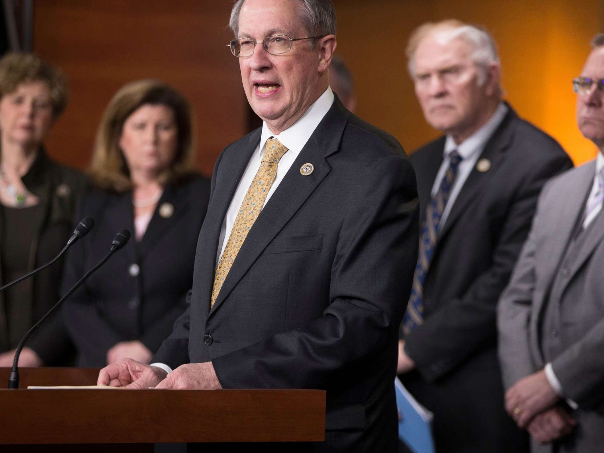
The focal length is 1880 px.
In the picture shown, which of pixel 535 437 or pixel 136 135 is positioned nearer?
pixel 535 437

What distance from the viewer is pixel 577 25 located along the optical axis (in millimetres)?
11919

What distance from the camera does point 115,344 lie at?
23.1ft

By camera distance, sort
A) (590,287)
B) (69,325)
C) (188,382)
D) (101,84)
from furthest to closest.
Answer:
(101,84) → (69,325) → (590,287) → (188,382)

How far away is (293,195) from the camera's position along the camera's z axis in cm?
394

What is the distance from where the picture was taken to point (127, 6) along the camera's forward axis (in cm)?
1074

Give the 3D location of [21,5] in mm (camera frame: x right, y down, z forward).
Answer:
(-1608, -1269, 10772)

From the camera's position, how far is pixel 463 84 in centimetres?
736

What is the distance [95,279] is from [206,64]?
3.85m

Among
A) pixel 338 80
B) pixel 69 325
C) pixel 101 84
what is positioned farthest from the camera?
pixel 101 84

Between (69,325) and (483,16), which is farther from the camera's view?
(483,16)

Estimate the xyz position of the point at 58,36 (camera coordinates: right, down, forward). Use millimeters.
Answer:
(-1388, -1079, 10693)

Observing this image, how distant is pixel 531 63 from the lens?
1182 cm

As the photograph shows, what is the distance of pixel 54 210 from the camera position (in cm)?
789

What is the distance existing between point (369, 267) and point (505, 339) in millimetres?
2819

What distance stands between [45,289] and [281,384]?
420 centimetres

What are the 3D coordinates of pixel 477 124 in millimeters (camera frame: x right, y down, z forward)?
(688, -401, 7353)

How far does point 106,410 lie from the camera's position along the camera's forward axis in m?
3.05

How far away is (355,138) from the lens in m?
4.07

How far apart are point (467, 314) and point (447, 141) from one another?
105 centimetres

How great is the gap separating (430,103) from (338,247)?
3.64m

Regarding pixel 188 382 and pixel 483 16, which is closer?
pixel 188 382

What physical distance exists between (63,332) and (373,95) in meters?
5.79
